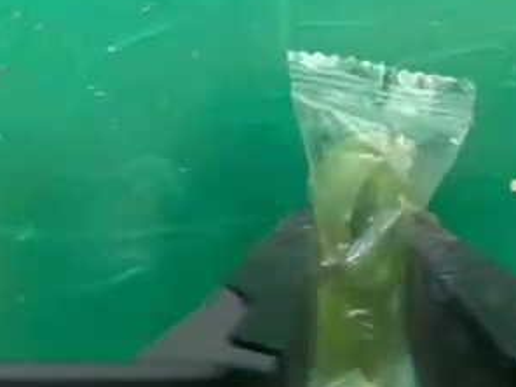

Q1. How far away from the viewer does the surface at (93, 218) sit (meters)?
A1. Measured from the camera, the surface at (93, 218) is 0.107 m away.

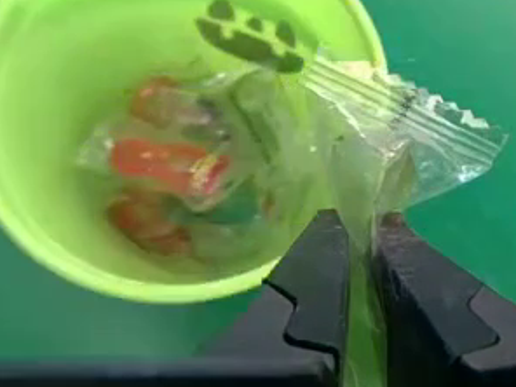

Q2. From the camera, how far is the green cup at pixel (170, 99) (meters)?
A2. The green cup at pixel (170, 99) has a depth from the camera of 0.290 m.

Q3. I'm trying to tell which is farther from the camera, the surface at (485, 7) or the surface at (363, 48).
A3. Of the surface at (485, 7) and the surface at (363, 48), the more distant from the viewpoint is the surface at (485, 7).

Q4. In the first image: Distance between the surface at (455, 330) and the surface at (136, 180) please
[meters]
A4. The actual distance between the surface at (455, 330) and the surface at (136, 180) is close to 0.061 m.

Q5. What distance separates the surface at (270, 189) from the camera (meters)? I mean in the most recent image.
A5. The camera's distance to the surface at (270, 189) comes out to 0.262 m.

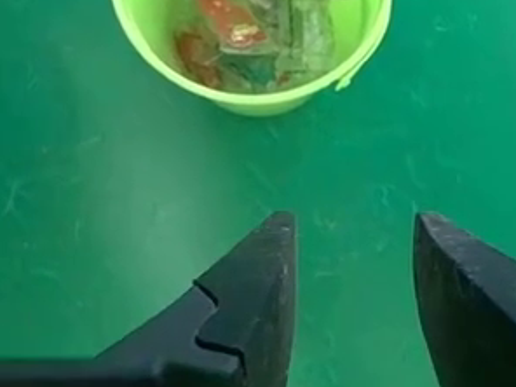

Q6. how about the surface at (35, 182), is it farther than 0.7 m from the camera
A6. no

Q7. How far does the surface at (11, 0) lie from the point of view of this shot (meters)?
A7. Along the camera's viewing axis, the surface at (11, 0) is 0.411 m out.

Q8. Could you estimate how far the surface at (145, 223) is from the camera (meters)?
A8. The camera is separated from the surface at (145, 223) by 0.395 m.

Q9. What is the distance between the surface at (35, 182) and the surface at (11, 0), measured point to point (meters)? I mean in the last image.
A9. The straight-line distance between the surface at (35, 182) and the surface at (11, 0) is 0.132 m.

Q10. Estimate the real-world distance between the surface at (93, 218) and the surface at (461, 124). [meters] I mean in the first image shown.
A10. The distance separating the surface at (93, 218) and the surface at (461, 124) is roughly 0.069 m.

